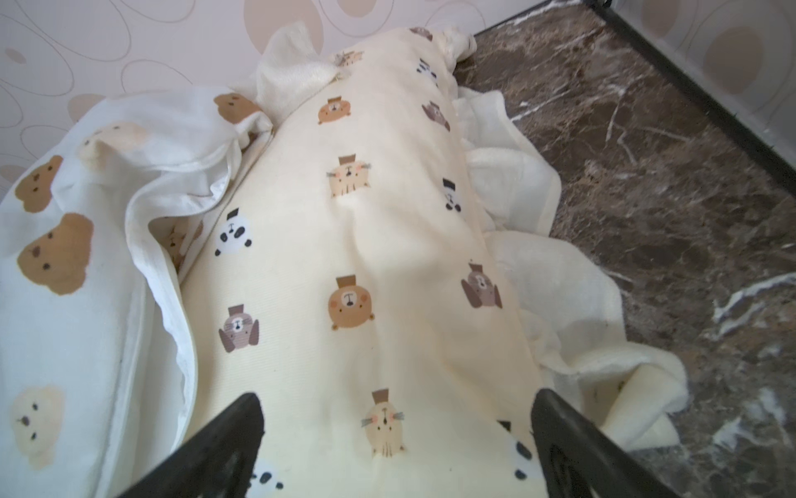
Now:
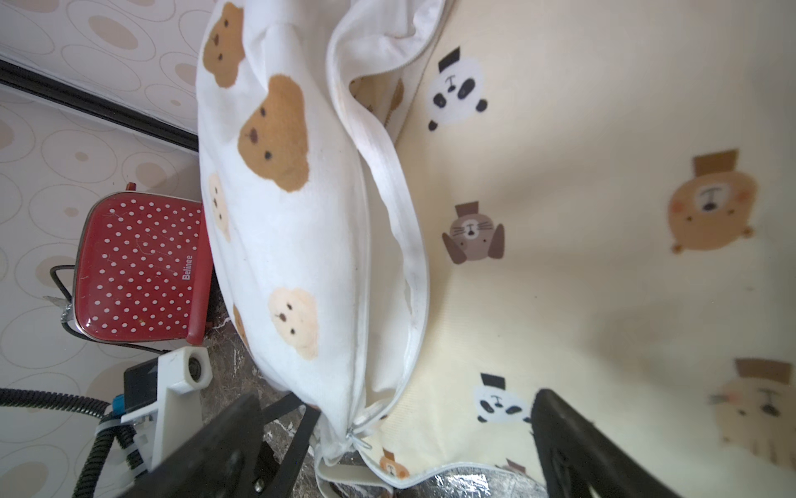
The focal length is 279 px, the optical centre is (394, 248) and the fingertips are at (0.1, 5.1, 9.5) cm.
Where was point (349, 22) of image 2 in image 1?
[152, 186]
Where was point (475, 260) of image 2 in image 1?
[240, 348]
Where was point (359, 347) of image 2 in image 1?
[110, 447]
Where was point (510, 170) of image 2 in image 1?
[261, 283]
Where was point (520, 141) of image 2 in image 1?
[267, 266]
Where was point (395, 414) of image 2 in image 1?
out of view
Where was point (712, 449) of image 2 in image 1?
[369, 459]
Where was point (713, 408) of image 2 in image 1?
[365, 429]
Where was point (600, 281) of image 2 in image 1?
[305, 353]
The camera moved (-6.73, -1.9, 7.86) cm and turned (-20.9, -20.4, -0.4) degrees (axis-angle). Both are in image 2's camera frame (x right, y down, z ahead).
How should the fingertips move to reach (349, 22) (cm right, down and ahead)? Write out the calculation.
Match in image 1: (152, 186)
Lens distortion: small
Corrected for the turn = (152, 186) rotated by (20.9, 20.4, 0.4) degrees = (270, 90)
Shift in x = 270 - 349 = -79 px
Pixels from centre = 270 - 394 = -124 px
Depth = (focal length * move right - pixels from centre * move ahead) / shift = (279 * (-6.73) - (-124) * 7.86) / (-79) = (-1877.67 - (-974.64)) / (-79) = -903.03 / (-79) = 11.4 cm
Right of the camera ~ -1.9 cm
Down from the camera ~ -8.6 cm
From the fingertips = (right, down, depth) - fingertips = (-1.9, -8.6, 11.4) - (0.1, 5.1, 9.5) = (-2.0, -13.7, 1.9) cm
Between the fingers? no
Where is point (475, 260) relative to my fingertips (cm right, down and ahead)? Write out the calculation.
Match in image 1: (240, 348)
Lens distortion: small
Corrected for the turn = (240, 348) rotated by (20.9, 20.4, 0.4) degrees = (357, 236)
Shift in x = 357 - 475 = -118 px
Pixels from centre = 357 - 394 = -37 px
Depth = (focal length * move right - pixels from centre * move ahead) / shift = (279 * (-6.73) - (-37) * 7.86) / (-118) = (-1877.67 - (-290.82)) / (-118) = -1586.85 / (-118) = 13.4 cm
Right of the camera = (x - centre x) * depth / focal length = (475 - 394) * 13.4 / 279 = 3.9 cm
Down from the camera = (y - centre y) * depth / focal length = (260 - 248) * 13.4 / 279 = 0.6 cm
From the fingertips = (right, down, depth) - fingertips = (3.9, 0.6, 13.4) - (0.1, 5.1, 9.5) = (3.8, -4.5, 3.9) cm
Between the fingers? no
